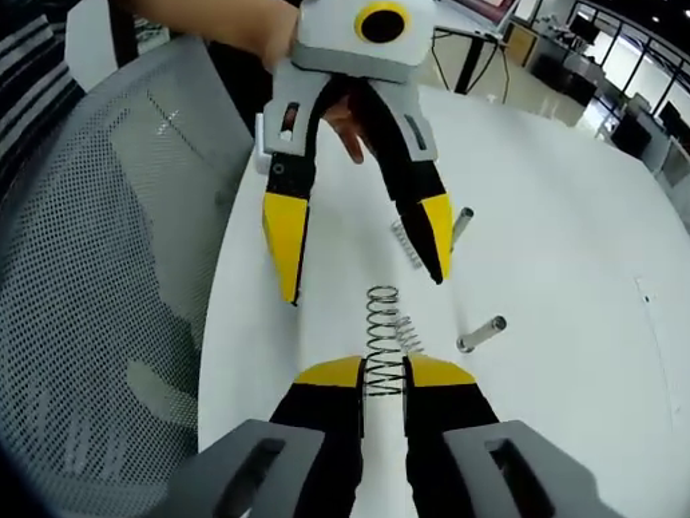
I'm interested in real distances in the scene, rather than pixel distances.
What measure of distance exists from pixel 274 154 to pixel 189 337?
195mm

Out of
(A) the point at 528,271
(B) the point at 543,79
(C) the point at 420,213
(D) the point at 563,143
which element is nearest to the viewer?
(C) the point at 420,213

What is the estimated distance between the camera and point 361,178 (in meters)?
0.317

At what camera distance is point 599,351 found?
0.697ft

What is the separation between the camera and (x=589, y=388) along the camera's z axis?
0.190 meters

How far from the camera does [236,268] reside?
244 millimetres

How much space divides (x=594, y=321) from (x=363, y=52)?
36.1cm

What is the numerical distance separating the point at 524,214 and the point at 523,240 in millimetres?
49

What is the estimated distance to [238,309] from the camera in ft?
0.735

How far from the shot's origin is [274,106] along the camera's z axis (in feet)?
0.420

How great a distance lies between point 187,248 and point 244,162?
142mm

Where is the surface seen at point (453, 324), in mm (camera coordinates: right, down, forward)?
(94, 59, 231)

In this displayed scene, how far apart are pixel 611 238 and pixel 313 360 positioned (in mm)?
487

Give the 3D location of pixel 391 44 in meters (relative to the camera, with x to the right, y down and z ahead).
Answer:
(0.021, -0.111, 0.116)

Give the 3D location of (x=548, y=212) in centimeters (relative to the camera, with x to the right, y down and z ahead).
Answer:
(28.8, -6.2, 32.3)

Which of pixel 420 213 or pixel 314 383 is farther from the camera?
pixel 420 213

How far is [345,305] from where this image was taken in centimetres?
23.5

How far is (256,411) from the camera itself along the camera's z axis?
182 mm

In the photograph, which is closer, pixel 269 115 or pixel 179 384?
pixel 269 115

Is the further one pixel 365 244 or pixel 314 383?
pixel 365 244

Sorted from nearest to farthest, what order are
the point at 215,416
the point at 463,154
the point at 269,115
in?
the point at 269,115 → the point at 215,416 → the point at 463,154

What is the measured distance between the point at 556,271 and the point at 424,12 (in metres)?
0.309

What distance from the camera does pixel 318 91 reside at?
134mm
